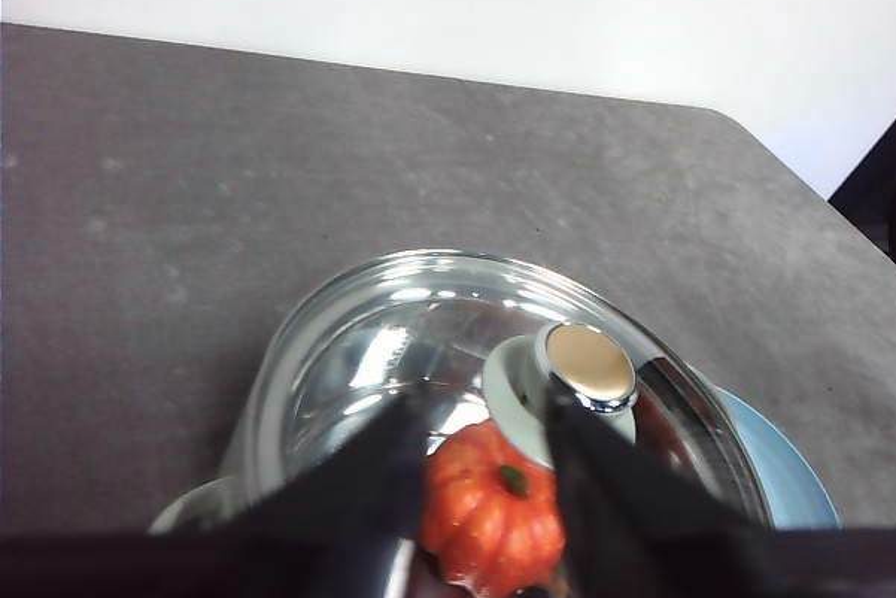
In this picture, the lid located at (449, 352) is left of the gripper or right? The answer is left.
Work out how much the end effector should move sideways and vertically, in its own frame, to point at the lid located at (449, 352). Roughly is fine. The gripper should go 1 inch left and 4 inches down.
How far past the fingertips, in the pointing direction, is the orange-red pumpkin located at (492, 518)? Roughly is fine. Close to 5 inches.
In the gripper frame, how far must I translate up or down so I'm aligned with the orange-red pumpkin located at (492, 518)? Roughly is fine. Go 6 inches down.
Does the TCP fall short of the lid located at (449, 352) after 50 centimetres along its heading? No.
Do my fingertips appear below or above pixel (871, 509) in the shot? In the shot, the fingertips are above pixel (871, 509).
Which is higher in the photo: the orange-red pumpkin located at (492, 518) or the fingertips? In the photo, the fingertips appear higher than the orange-red pumpkin located at (492, 518).
